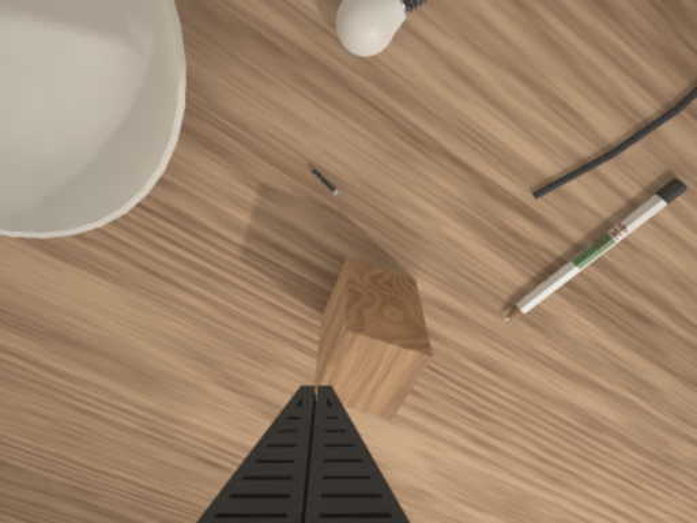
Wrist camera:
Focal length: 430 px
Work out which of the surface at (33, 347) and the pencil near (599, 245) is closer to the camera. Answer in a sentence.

The pencil near (599, 245) is the nearer one.

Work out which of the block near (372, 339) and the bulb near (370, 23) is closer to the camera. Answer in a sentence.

The bulb is the nearer one.

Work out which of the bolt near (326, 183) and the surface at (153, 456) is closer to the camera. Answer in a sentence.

The bolt near (326, 183) is the nearer one.

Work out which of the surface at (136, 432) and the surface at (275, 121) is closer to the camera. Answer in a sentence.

The surface at (275, 121) is the nearer one.

